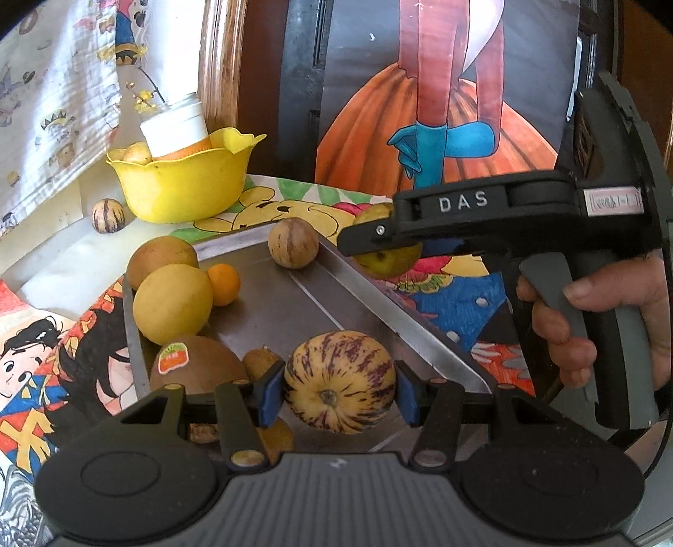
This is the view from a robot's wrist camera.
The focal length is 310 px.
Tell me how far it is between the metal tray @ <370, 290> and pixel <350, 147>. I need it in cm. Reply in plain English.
As the crow flies, the metal tray @ <370, 290> to pixel <350, 147> is 51.8 centimetres.
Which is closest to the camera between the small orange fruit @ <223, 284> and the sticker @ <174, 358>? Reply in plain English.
Comparing the small orange fruit @ <223, 284> with the sticker @ <174, 358>, the nearer to the camera is the sticker.
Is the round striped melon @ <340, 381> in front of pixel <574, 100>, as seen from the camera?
yes
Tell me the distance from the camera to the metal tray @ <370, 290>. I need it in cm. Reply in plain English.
The metal tray @ <370, 290> appears at a camera distance of 26.0 centimetres.
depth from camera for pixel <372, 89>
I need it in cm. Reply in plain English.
In camera coordinates, pixel <372, 89> has a depth of 57.5 centimetres.
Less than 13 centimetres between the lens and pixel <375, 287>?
no
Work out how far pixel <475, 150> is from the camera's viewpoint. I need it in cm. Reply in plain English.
The distance from the camera to pixel <475, 150> is 62.8 centimetres.
